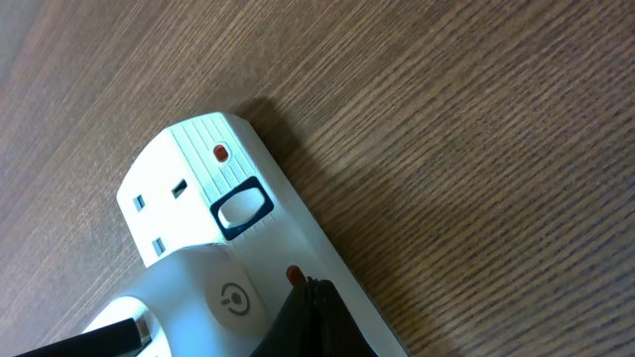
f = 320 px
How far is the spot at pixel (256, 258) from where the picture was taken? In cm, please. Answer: I'd say 10.6 cm.
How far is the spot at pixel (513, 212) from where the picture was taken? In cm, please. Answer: I'd say 9.4 cm.
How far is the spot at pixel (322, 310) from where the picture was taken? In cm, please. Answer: I'd say 7.3 cm.
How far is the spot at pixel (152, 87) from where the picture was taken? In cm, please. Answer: I'd say 17.6 cm.
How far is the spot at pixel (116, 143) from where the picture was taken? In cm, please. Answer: I'd say 18.7 cm.
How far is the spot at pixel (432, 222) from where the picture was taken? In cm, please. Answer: I'd say 10.5 cm.
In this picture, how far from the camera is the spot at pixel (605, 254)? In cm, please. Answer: Depth: 8.4 cm.
